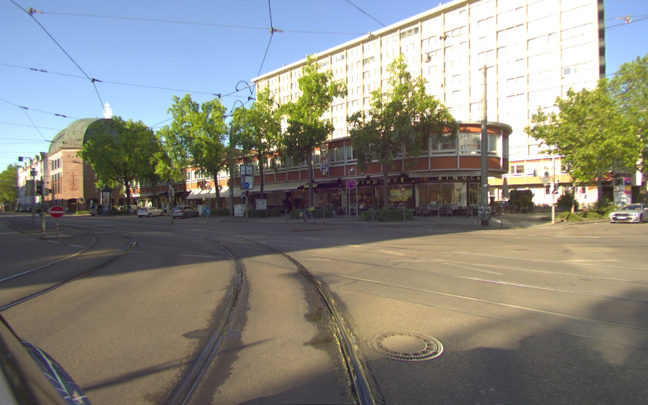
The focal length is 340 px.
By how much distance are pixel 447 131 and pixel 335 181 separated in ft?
40.5

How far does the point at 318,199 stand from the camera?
132 ft

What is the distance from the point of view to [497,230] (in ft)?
61.9

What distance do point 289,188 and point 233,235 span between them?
2114cm

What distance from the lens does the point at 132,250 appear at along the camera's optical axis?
1261 centimetres

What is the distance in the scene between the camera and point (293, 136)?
32134 millimetres

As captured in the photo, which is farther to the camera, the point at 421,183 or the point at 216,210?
the point at 216,210

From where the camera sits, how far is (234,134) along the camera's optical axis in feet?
122

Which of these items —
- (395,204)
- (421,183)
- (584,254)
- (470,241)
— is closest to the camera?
(584,254)

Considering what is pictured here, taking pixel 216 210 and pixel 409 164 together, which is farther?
pixel 216 210

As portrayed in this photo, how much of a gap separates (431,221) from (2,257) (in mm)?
24042

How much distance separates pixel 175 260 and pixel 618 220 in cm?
2984

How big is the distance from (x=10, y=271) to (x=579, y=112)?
32.7 metres

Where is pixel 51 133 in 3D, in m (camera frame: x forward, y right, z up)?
(29.83, -23.68, 5.86)

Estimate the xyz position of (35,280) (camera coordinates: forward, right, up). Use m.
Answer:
(7.47, -6.29, -1.70)

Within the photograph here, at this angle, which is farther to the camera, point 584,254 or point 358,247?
point 358,247

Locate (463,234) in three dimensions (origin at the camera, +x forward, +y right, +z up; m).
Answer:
(16.26, 6.96, -1.53)

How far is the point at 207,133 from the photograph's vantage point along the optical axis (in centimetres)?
4107

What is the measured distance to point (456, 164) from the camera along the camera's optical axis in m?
28.7

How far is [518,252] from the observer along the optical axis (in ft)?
32.0

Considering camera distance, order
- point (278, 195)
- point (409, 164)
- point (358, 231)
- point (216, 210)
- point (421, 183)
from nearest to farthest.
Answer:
point (358, 231) → point (409, 164) → point (421, 183) → point (278, 195) → point (216, 210)

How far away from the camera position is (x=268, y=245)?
12.9 meters

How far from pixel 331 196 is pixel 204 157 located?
59.7ft
